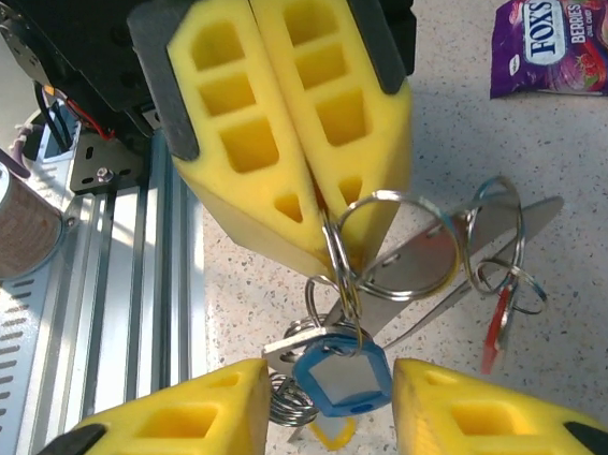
If you ran np.flipud on the photo, which side would the purple sweet packet located at (582, 45) appear on, left or right?
A: left
B: right
B: right

Nudge the purple sweet packet located at (582, 45) a little rightward in the picture: are the blue tag located at (343, 385) and the purple sweet packet located at (582, 45) then closer together or further apart?
A: closer together
B: further apart
B: further apart

Towing the purple sweet packet located at (582, 45) and the blue tag located at (343, 385) away from the lens together, is the purple sweet packet located at (582, 45) the trailing one?
A: yes
B: no
B: no

